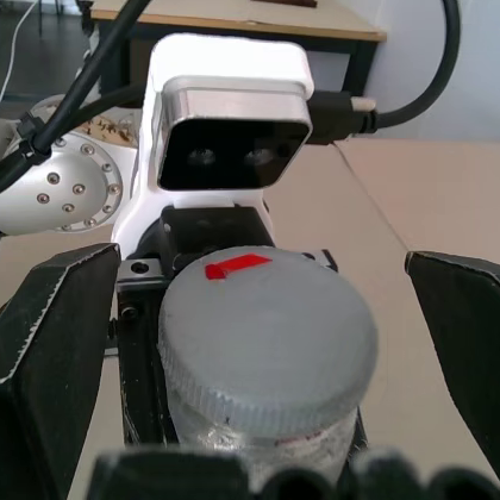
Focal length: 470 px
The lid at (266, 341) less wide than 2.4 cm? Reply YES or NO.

NO

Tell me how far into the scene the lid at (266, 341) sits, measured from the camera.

9.2 cm

